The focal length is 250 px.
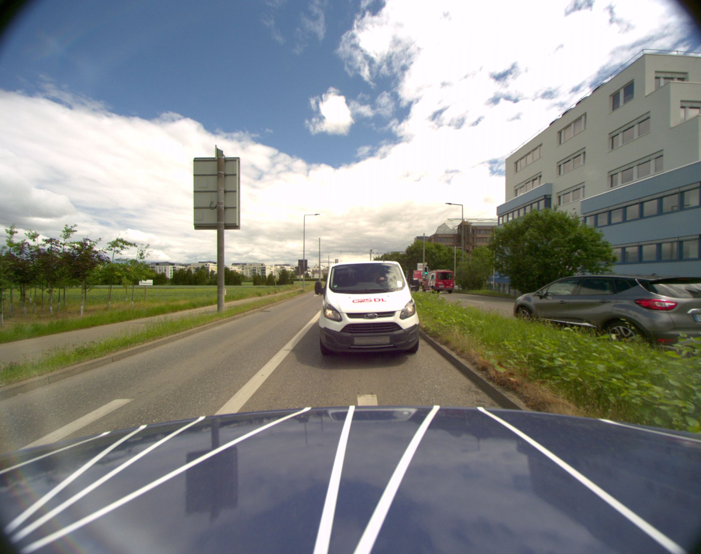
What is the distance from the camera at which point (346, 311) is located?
4473 mm

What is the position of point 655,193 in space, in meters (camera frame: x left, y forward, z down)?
(-24.06, 19.59, -6.56)

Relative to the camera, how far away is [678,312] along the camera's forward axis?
392cm

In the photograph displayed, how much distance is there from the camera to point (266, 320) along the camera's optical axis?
1057cm

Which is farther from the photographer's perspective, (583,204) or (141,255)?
(583,204)

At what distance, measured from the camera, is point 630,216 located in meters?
25.7

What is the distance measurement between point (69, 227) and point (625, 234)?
45.0 meters

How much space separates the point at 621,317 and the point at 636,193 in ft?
85.4

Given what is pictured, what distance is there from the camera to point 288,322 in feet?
32.4

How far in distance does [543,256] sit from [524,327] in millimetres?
13204

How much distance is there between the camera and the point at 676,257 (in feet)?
60.0

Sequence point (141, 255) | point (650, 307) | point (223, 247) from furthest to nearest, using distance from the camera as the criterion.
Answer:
point (141, 255)
point (223, 247)
point (650, 307)

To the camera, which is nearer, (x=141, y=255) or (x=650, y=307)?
(x=650, y=307)

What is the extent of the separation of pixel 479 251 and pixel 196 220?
69.4 metres

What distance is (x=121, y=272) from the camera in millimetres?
19869

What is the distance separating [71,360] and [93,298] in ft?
97.2

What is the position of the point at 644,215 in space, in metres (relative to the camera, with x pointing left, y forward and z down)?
(-24.47, 20.69, -5.07)

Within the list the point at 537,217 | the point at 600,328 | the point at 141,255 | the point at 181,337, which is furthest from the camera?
the point at 141,255

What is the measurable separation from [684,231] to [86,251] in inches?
1604

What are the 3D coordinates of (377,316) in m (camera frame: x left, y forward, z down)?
(-0.47, 4.29, 0.68)

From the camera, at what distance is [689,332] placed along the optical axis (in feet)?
12.3

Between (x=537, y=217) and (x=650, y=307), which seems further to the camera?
(x=537, y=217)

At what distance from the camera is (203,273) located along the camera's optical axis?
230 feet
